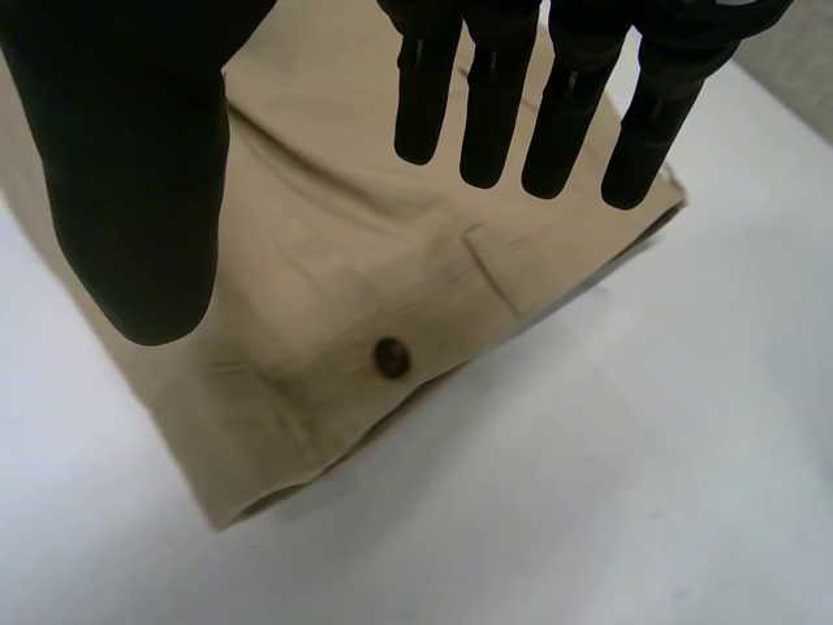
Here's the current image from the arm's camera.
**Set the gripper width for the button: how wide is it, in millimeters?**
Around 18 millimetres.

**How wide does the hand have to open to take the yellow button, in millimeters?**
I don't see a yellow button.

